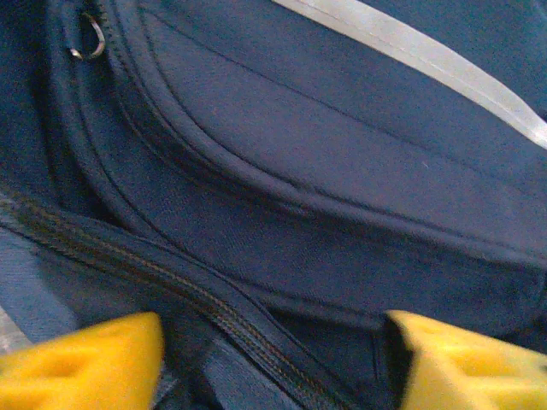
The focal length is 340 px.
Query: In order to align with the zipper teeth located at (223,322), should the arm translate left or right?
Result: left
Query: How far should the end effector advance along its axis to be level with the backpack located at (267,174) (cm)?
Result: 2.0
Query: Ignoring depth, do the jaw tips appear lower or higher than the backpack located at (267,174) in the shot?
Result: lower
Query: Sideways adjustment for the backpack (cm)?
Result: 0.2 to the left
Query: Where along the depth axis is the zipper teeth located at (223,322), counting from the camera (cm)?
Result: 8.4
